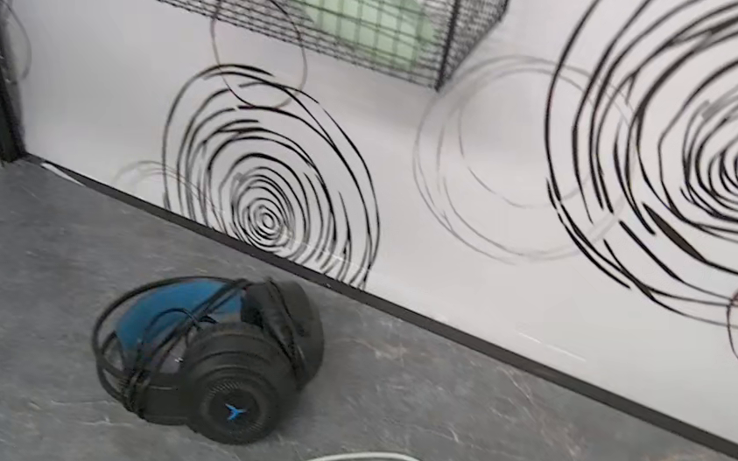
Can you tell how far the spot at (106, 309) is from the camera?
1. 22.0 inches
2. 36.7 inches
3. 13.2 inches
1.
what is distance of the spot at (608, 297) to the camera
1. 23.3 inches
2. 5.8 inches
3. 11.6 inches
1.
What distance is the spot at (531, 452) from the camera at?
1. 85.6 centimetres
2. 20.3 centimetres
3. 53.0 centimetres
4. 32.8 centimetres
3.
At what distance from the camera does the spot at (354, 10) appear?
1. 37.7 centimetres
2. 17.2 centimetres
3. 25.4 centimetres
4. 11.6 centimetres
1.
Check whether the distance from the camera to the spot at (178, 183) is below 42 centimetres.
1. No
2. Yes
1.
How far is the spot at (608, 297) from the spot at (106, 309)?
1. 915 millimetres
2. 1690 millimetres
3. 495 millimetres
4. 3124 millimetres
3.
